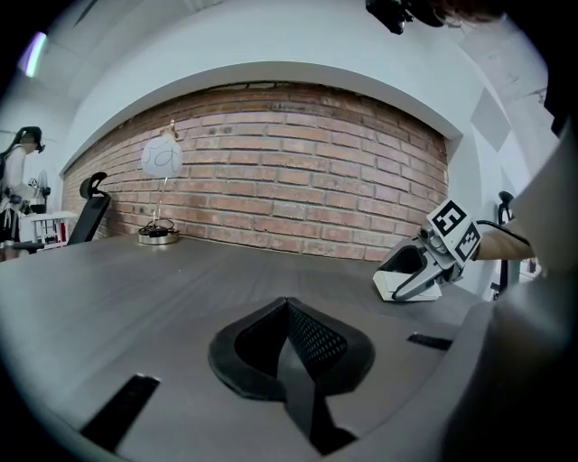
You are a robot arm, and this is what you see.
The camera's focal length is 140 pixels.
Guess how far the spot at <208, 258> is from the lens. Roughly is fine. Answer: 0.34m
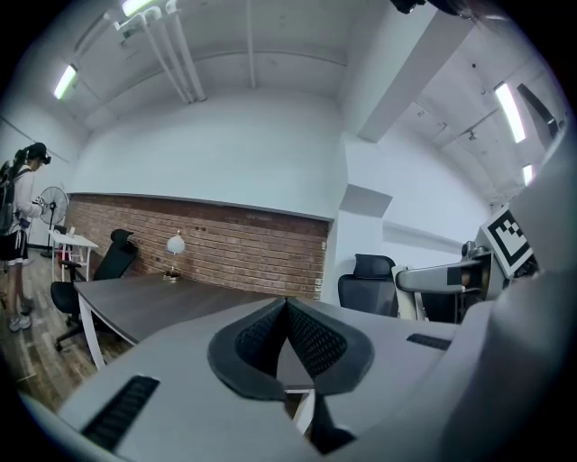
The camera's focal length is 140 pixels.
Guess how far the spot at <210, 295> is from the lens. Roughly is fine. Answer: 0.80m
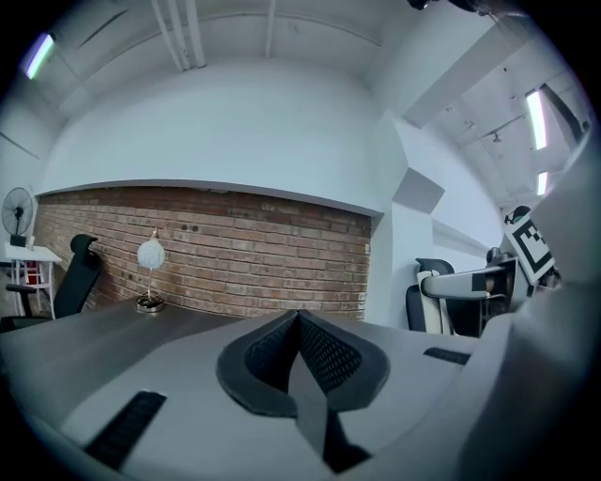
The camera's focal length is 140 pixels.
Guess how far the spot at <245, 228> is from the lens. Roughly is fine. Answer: 0.76m
